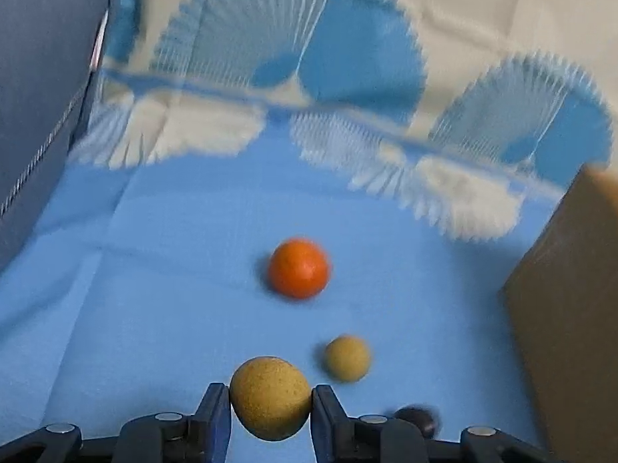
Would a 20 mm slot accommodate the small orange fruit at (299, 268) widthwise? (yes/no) no
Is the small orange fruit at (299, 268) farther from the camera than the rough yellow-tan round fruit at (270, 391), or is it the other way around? small orange fruit
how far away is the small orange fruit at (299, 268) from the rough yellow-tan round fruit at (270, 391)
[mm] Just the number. 173
